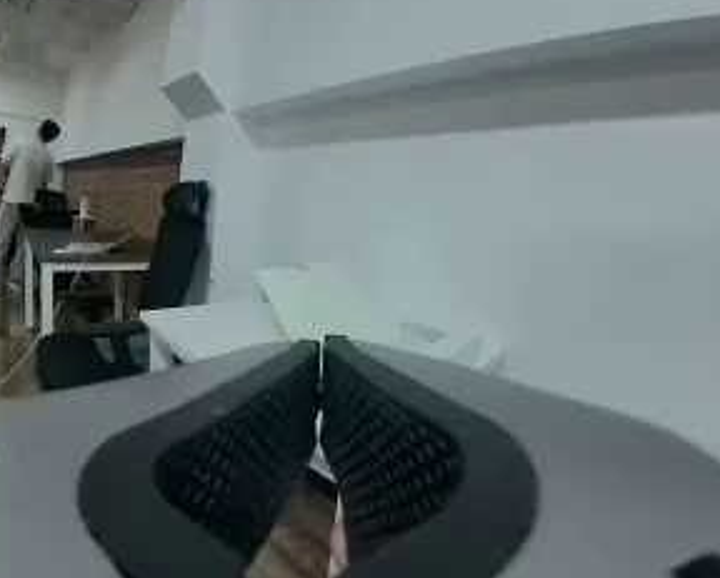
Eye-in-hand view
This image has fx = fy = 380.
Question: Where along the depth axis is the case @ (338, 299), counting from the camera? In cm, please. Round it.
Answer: 111 cm.

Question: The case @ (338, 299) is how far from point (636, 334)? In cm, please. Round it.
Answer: 76 cm.

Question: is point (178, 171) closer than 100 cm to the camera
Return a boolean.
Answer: False

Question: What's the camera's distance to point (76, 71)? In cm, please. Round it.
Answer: 416 cm.

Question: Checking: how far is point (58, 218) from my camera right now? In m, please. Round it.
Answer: 2.57 m.

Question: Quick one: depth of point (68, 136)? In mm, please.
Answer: 4042 mm.

